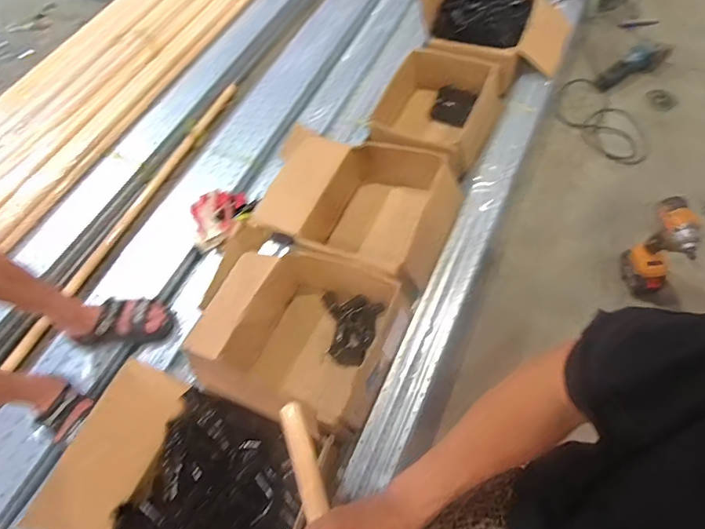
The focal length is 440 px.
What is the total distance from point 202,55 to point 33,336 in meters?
1.53

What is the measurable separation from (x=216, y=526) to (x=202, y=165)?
100.1 cm

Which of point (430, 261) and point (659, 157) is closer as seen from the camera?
point (430, 261)

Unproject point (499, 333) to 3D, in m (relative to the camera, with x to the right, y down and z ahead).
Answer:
(0.368, 0.171, 1.056)

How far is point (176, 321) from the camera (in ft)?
3.78

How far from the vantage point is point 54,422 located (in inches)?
38.70

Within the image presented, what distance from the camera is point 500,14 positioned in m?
1.25

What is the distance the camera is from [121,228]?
1359 millimetres

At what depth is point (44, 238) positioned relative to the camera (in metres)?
1.32

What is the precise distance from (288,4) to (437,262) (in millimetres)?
1724

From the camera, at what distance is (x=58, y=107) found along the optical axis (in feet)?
5.82

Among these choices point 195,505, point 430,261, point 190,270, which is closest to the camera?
point 195,505

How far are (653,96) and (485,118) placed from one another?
0.70m

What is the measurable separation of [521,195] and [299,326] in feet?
2.40

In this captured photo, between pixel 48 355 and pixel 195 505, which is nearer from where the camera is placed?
pixel 195 505

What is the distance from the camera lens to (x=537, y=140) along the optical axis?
129.1 centimetres

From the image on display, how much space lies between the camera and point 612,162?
4.127 feet

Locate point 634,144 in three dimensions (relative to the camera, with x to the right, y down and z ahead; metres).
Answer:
(0.854, -0.363, 1.243)

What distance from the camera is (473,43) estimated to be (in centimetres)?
126.2

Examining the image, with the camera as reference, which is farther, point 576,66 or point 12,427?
point 576,66

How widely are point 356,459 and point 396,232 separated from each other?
491 mm

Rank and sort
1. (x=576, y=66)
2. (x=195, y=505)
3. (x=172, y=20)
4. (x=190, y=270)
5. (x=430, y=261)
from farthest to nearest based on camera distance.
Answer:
(x=172, y=20) > (x=576, y=66) > (x=190, y=270) > (x=430, y=261) > (x=195, y=505)

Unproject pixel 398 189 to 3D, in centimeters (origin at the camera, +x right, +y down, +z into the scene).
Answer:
(12.9, -20.2, 118.3)
